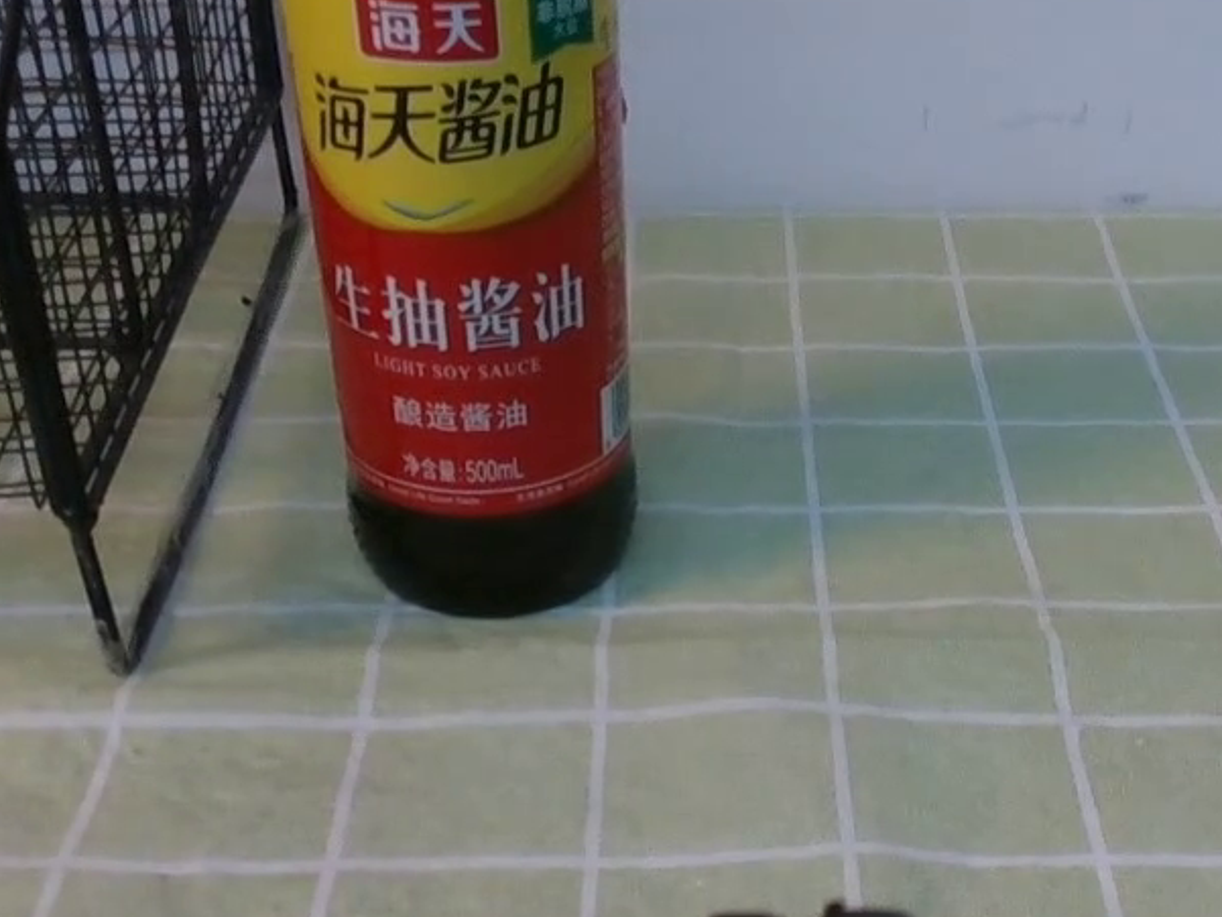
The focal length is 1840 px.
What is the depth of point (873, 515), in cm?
43.9
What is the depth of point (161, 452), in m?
0.458
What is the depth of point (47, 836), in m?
0.347
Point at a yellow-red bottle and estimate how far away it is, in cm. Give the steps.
Pixel: (468, 212)
Edges: (314, 215), (621, 202)
Size in pixels = √((621 − 314)² + (215 − 202)²) = 307 px
Physical size ≈ 5.7 cm
Distance from the camera = focal length × physical size / size in pixels = 1840 × 5.7 / 307 = 34.2 cm
